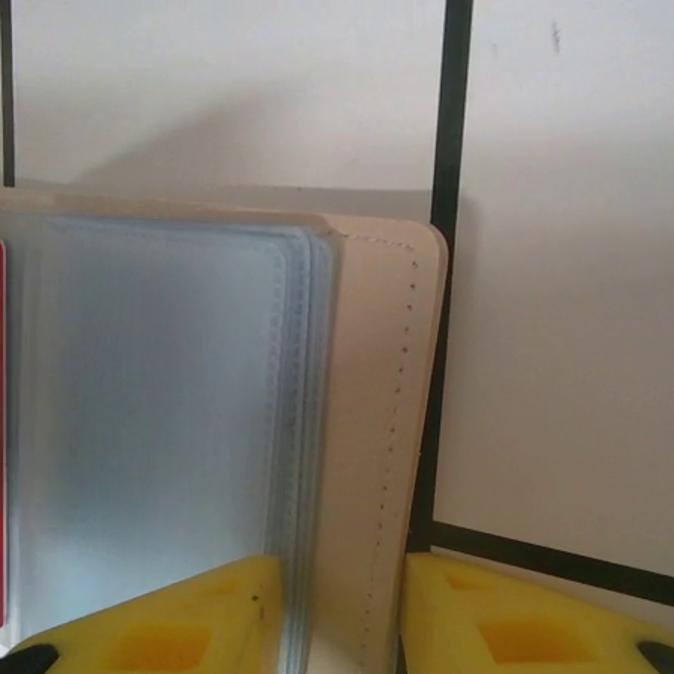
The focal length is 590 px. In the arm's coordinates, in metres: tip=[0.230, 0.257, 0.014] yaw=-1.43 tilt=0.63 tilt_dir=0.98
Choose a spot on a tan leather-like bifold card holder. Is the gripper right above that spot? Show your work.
Tan leather-like bifold card holder: at (382, 450)
Spot straight below the gripper: (345, 584)
Offset right in the image ~ 0.008 m
Offset up in the image ~ 0.022 m
Image right, in the arm's axes = (cos(yaw), sin(yaw)) = (cos(-1.43), sin(-1.43)) = (0.140, -0.990)
Image up, in the arm's axes = (-sin(yaw), cos(yaw)) = (0.990, 0.140)
Move = offset right * image right + offset up * image up = 0.008 * (0.140, -0.990) + 0.022 * (0.990, 0.140) = (0.023, -0.005) m
Goal = tip + move = (0.230, 0.257) + (0.023, -0.005) = (0.253, 0.252) m
Distance to move = sqrt(0.023**2 + (-0.005)**2) = 0.024 m
Lined up (within 0.02 m)? 0.024 >= 0.02, so no
